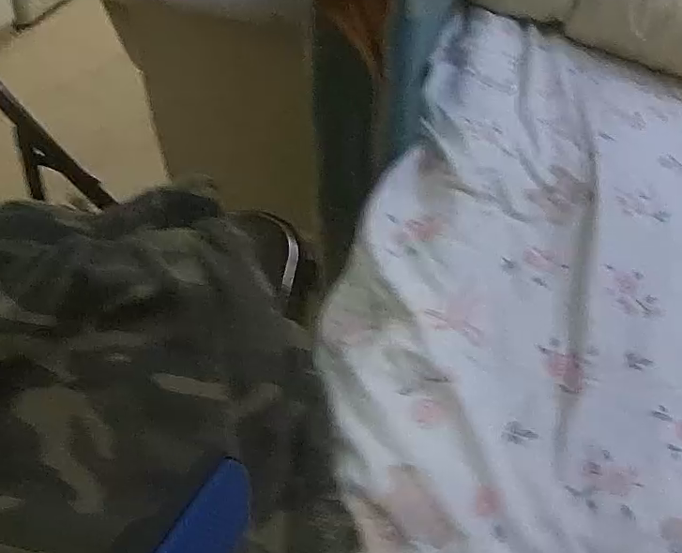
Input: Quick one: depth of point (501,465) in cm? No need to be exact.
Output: 32
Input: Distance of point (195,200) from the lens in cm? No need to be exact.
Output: 40
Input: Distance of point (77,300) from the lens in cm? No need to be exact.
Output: 34
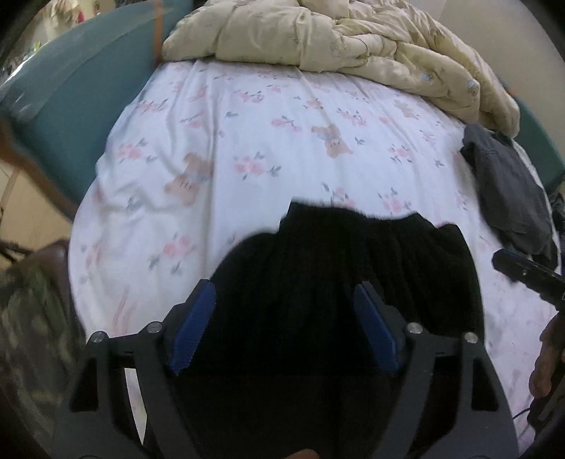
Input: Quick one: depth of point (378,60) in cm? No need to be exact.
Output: 38
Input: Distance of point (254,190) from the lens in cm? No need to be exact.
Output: 23
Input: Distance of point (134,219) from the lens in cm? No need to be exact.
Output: 19
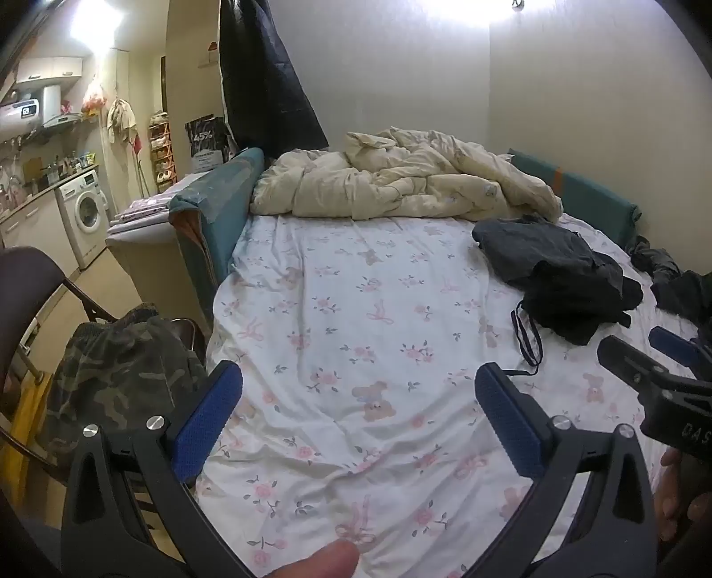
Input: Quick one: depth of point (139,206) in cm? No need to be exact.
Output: 67
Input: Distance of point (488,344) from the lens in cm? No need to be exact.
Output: 43
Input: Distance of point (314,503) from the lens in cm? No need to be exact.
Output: 22
